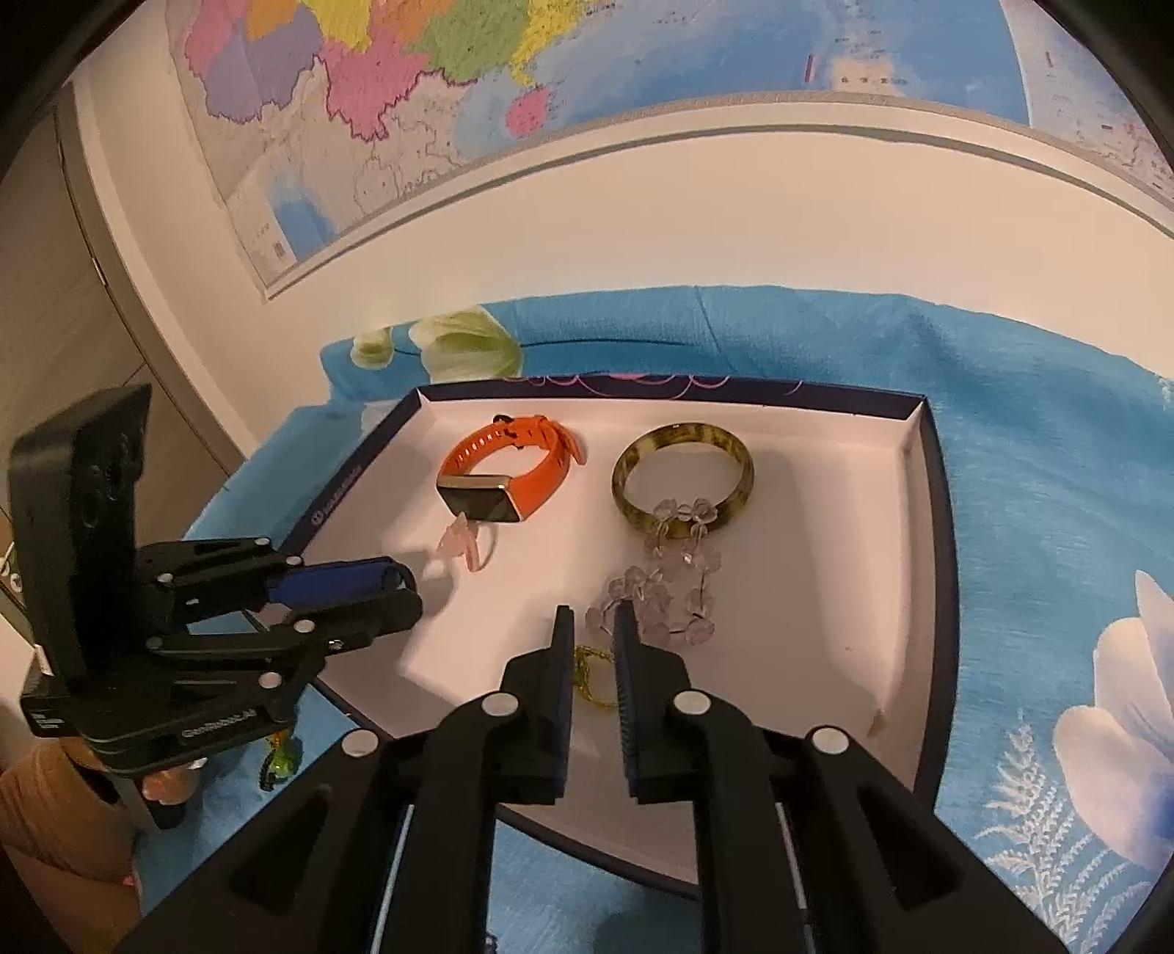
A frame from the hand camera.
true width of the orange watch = 65mm
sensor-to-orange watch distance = 197mm
